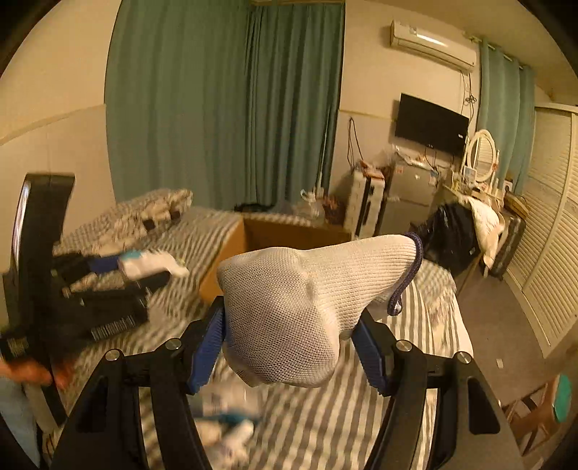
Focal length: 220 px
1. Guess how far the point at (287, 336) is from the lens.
3.4 in.
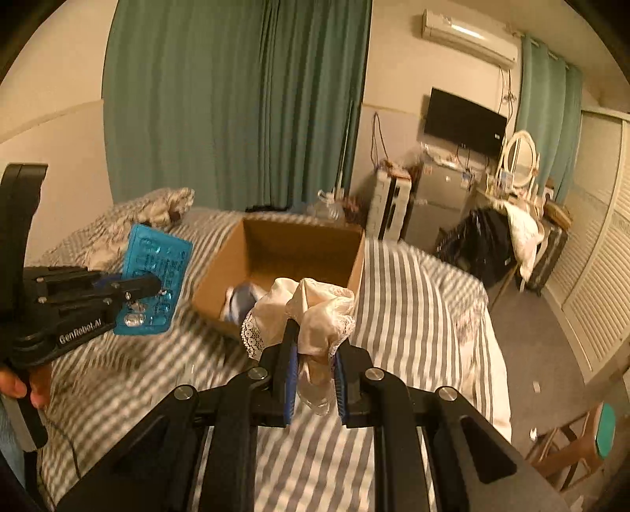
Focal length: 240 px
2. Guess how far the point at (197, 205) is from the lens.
56.2 in.
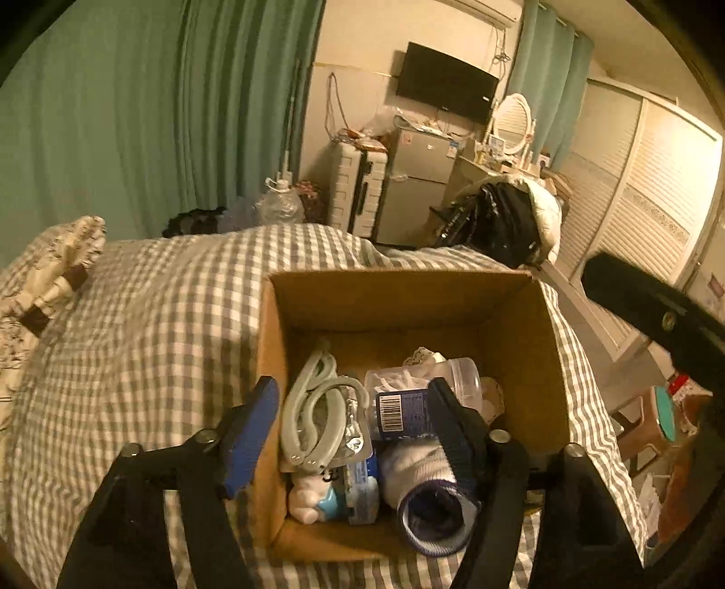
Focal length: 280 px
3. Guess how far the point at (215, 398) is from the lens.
7.7 in.
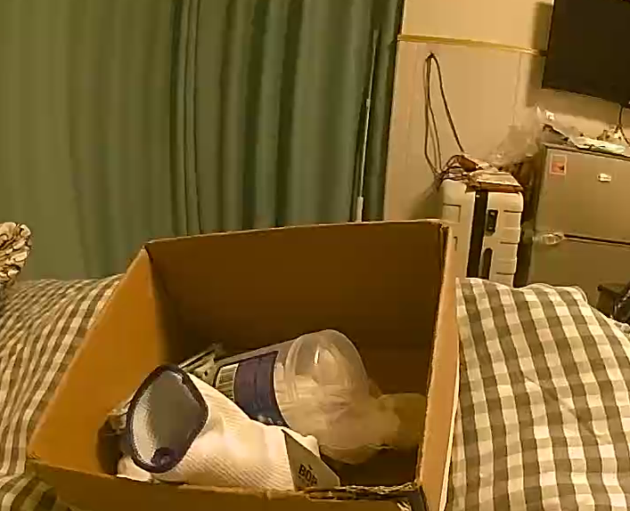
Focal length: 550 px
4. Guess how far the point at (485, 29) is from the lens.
74.6 in.
